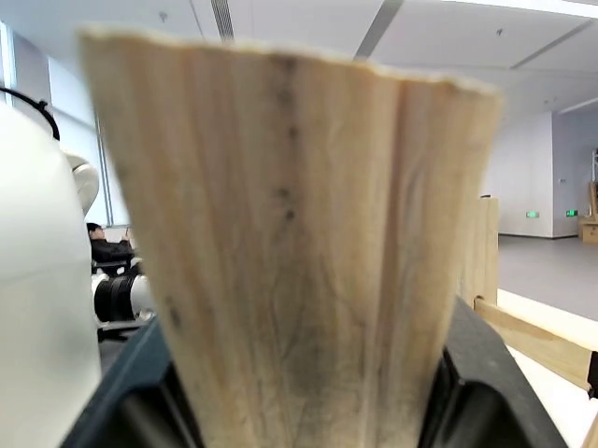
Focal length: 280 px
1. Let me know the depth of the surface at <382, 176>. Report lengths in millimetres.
44 mm
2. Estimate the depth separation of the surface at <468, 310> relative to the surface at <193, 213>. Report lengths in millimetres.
23 mm
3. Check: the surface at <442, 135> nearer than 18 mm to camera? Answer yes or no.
no
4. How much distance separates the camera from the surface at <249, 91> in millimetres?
39 mm
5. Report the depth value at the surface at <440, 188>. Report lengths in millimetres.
46 mm
